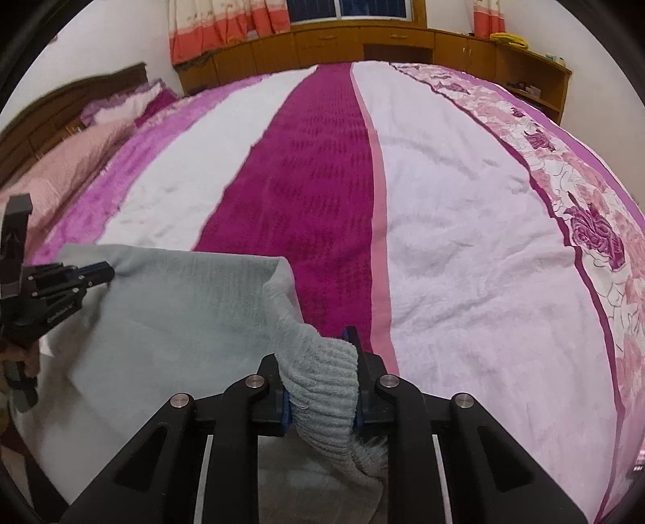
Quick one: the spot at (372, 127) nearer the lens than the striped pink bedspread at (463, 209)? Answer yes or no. No.
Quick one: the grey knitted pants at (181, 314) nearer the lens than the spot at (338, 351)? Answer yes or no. No.
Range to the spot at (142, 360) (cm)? 14.7cm.
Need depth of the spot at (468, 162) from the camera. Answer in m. 0.235m.
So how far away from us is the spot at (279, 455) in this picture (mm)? 105mm.
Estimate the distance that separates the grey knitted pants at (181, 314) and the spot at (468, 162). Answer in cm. 32.8cm.
